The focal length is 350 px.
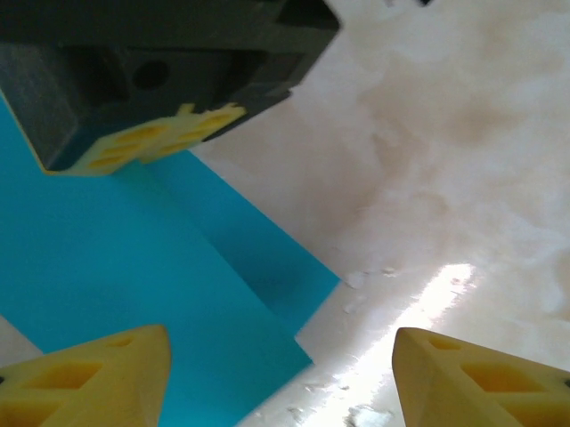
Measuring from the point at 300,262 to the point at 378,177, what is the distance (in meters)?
0.048

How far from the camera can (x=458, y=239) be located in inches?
5.73

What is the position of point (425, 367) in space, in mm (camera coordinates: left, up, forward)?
(-32, -33, 76)

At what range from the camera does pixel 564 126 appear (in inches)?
5.89

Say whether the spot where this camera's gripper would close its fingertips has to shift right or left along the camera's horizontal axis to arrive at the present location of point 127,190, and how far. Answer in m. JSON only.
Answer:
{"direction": "left", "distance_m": 0.048}

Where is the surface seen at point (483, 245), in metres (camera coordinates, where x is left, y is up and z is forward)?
(-0.085, -0.012, 0.146)

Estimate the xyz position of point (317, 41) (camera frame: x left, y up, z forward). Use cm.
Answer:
(-0.7, 3.2, 6.3)

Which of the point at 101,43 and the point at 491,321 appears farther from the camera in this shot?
the point at 491,321

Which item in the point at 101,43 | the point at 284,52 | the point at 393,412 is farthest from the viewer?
the point at 393,412

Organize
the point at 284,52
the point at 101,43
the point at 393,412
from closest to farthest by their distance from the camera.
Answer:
the point at 101,43, the point at 284,52, the point at 393,412

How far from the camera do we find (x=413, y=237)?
0.145 meters

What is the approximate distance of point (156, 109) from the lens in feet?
0.201

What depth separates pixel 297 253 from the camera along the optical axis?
144 millimetres

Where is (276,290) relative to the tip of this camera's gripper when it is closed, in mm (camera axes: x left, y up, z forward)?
(2, 4, 49)

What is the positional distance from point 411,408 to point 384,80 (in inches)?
4.88

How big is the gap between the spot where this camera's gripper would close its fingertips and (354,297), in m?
0.058

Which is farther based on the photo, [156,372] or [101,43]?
[156,372]

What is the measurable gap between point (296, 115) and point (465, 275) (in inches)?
3.82

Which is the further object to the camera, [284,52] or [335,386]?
[335,386]

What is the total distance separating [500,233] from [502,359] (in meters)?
0.090

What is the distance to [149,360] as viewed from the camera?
8.1 centimetres

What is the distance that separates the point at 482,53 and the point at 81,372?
0.184 meters

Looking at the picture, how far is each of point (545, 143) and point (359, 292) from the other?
10.3 cm

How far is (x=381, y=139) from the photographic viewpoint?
0.147m

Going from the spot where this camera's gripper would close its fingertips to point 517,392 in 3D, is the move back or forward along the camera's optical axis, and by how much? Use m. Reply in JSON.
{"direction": "back", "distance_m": 0.033}

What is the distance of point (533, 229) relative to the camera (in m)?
0.147

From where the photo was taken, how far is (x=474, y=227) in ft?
0.479
